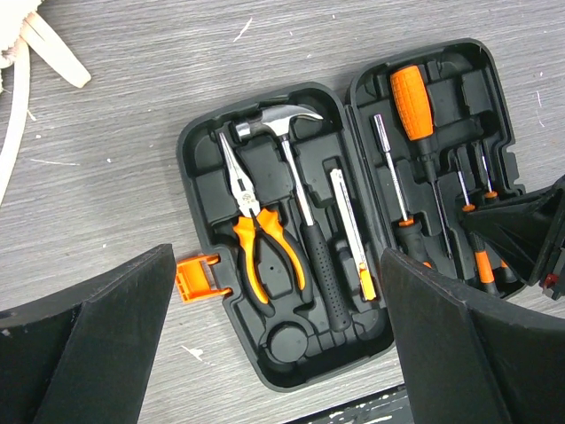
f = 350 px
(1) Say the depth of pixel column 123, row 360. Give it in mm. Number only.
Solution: 101
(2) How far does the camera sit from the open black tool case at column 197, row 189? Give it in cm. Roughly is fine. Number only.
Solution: 28
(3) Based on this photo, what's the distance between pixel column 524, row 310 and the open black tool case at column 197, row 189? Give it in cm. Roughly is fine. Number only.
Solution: 24
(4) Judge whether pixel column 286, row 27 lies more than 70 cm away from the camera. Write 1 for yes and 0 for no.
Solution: 0
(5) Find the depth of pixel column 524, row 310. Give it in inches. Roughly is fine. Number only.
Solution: 3
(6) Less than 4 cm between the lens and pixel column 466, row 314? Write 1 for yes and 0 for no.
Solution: 0
